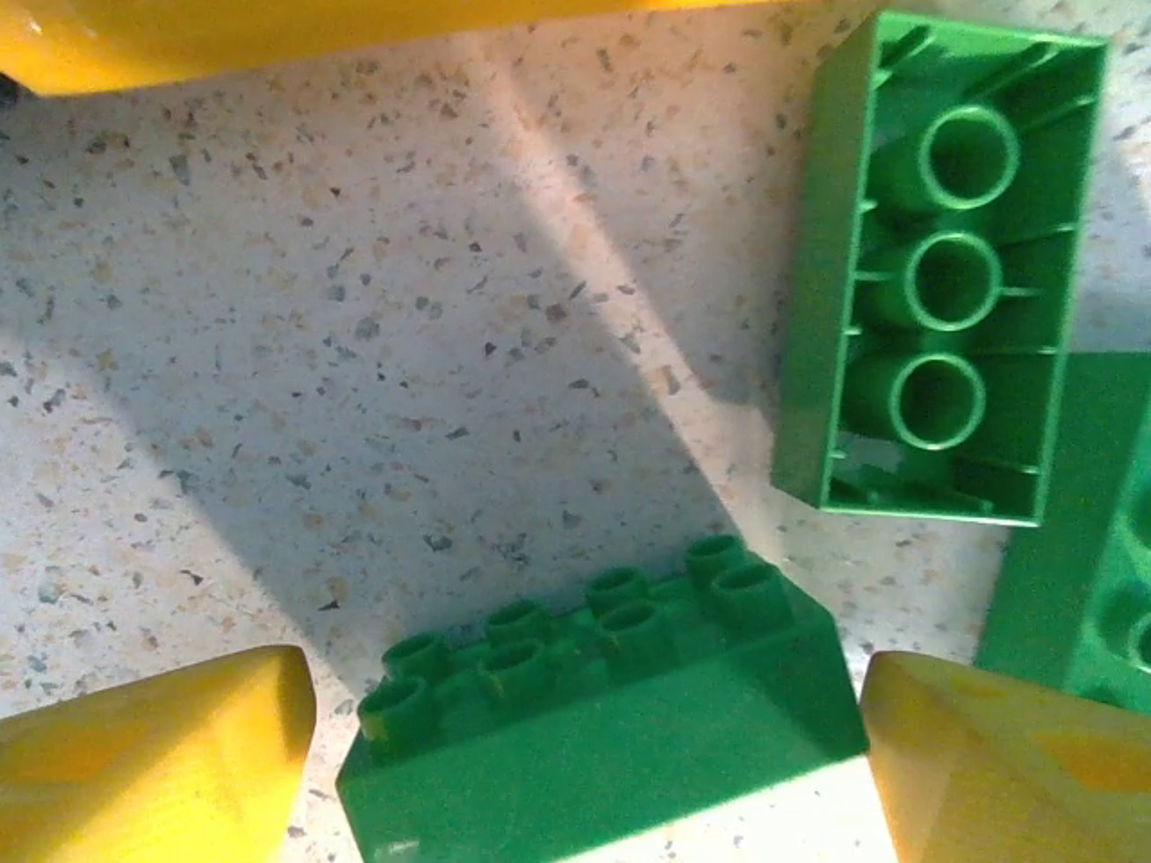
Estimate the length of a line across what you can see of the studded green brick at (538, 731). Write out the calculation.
Actual span ~ 6.2 cm
Edges: (342, 798), (834, 631)
Span in pixels = sqrt((834 - 342)**2 + (798 - 631)**2) = 520 px
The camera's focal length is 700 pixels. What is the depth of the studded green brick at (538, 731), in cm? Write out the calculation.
Depth = focal length * actual span / span in pixels = 700 * 6.2 / 520 = 8.3 cm
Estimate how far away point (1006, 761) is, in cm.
6.3
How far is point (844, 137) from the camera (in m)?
0.094
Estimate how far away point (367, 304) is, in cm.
10.7
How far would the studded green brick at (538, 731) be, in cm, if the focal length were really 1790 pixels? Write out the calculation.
Depth = focal length * actual span / span in pixels = 1790 * 6.2 / 520 = 21.3 cm
